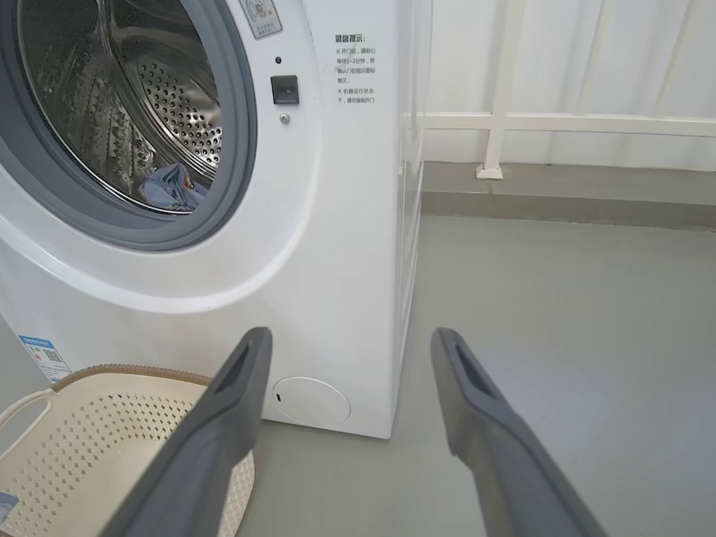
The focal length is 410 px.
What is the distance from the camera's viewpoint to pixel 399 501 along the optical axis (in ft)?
1.610

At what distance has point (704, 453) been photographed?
0.522 metres

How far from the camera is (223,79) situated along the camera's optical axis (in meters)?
0.325

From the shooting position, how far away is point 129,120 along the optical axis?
58.2 cm

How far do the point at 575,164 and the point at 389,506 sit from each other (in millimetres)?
1039

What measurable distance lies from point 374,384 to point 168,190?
0.379m

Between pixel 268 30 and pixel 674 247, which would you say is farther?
pixel 674 247

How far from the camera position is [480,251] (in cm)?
93.9

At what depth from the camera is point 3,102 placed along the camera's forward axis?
1.342 feet

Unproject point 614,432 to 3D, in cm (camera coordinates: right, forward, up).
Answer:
(34.8, 55.5, -22.3)

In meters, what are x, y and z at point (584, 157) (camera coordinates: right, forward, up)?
(0.619, 1.127, 0.303)

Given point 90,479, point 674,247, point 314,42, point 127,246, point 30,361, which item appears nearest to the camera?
point 314,42

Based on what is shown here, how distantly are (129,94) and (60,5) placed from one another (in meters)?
0.149

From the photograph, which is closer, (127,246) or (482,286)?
(127,246)

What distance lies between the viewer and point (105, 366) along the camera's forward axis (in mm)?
508

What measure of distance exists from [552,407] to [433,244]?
0.472 m

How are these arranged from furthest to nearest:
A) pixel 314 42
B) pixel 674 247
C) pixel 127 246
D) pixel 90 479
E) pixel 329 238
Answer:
pixel 674 247, pixel 90 479, pixel 127 246, pixel 329 238, pixel 314 42

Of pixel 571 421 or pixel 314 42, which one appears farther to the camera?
pixel 571 421

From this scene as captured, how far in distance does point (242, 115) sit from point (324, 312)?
20.5cm

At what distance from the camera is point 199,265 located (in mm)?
446

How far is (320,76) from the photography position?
0.296 meters

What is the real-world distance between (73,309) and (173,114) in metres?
0.323

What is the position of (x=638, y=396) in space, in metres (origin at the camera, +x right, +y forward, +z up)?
(0.410, 0.600, -0.188)
